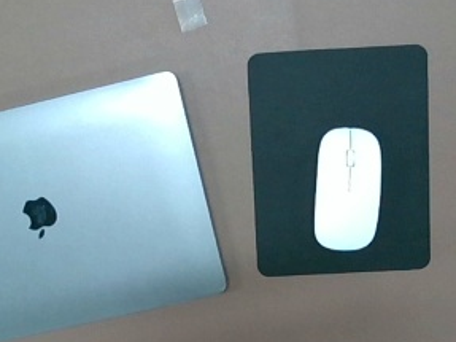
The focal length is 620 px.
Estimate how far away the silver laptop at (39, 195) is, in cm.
58.1
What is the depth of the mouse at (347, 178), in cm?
57.9
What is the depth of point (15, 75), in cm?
56.6
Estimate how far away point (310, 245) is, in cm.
58.1
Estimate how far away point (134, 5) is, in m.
0.554
